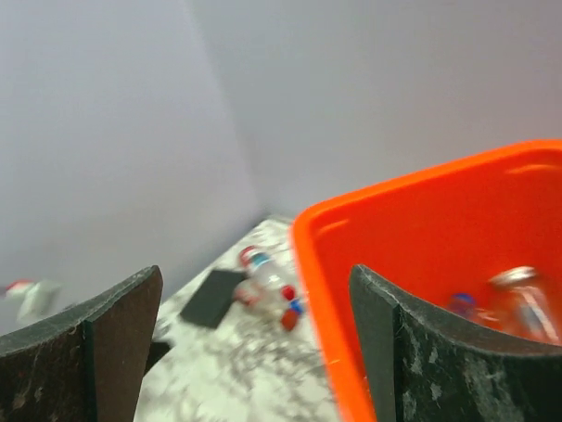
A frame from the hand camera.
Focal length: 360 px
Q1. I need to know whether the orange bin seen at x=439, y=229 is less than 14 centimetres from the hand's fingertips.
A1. no

